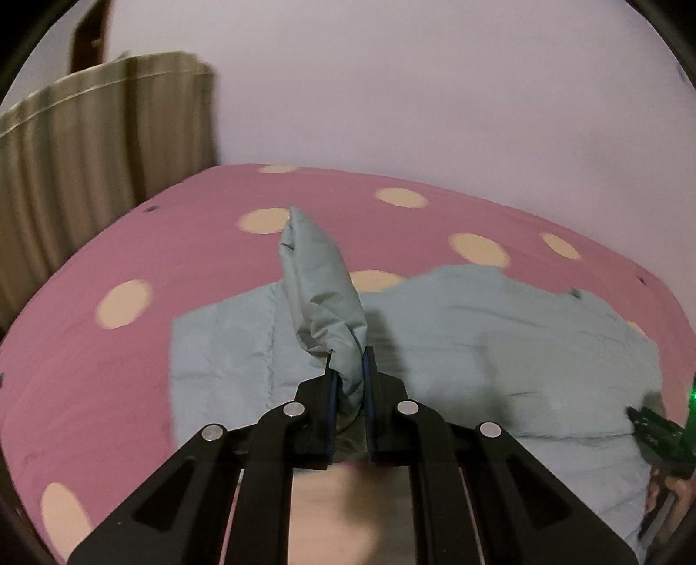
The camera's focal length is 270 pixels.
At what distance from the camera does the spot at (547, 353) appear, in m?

0.254 meters

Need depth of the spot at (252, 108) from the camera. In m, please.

0.646 meters

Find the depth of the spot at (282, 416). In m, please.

0.072 meters

